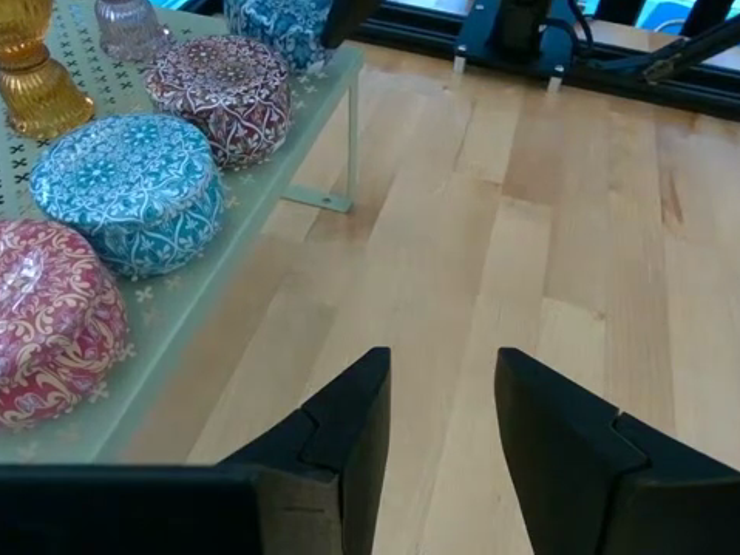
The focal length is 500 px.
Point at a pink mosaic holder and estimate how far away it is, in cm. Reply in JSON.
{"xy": [11, 323], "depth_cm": 13.9}
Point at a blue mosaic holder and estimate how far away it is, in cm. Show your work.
Position in the image: (124, 178)
Edge pixels: (74, 131), (206, 243)
Span in pixels = √((206 − 74)² + (243 − 131)²) = 173 px
Real span ≈ 6.5 cm
Distance = focal length × real span / span in pixels = 500 × 6.5 / 173 = 18.8 cm
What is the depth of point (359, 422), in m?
0.070
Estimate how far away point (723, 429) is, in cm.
32.9
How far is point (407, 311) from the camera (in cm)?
36.8
